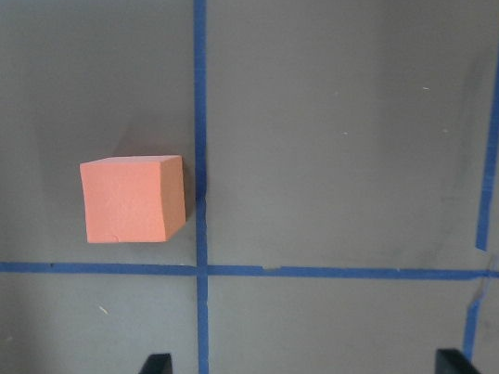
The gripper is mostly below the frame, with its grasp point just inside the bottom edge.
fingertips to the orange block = 20.1 cm.
